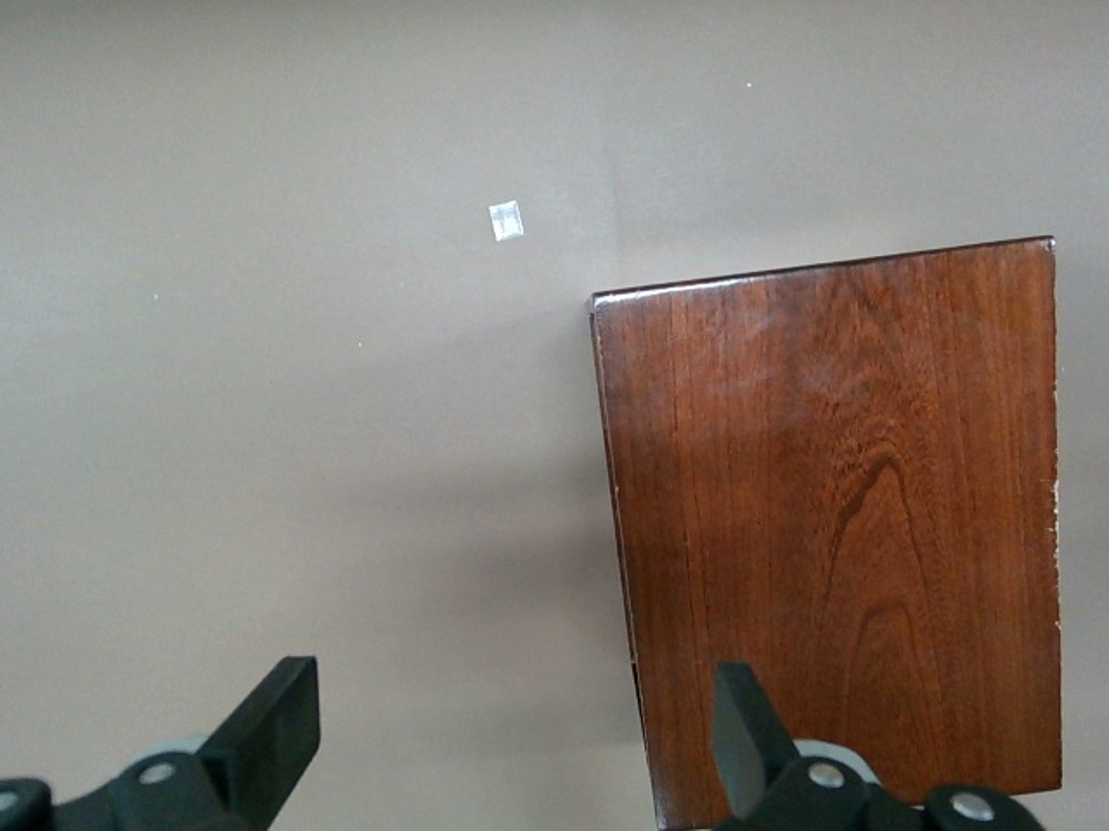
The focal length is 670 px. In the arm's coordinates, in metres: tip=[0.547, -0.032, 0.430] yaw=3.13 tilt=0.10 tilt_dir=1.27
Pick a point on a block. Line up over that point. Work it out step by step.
Block: at (829, 433)
Spot straight below the gripper: (561, 405)
Offset right in the image ≈ 0.158 m
Offset up in the image ≈ 0.014 m (measured parallel to the ground, though from here the point appears below the landing spot)
Image right, in the arm's axes = (cos(yaw), sin(yaw)) = (cos(3.13), sin(3.13)) = (-1.000, 0.012)
Image up, in the arm's axes = (-sin(yaw), cos(yaw)) = (-0.012, -1.000)
Move = offset right × image right + offset up × image up = 0.158 × (-1.000, 0.012) + 0.014 × (-0.012, -1.000) = (-0.158, -0.012) m
Target = tip + move = (0.547, -0.032) + (-0.158, -0.012) = (0.389, -0.044) m
Length of the move = √((-0.158)² + (-0.012)²) = 0.158 m
Lined up to begin with (within 0.02 m)? 0.158 ≥ 0.02, so no
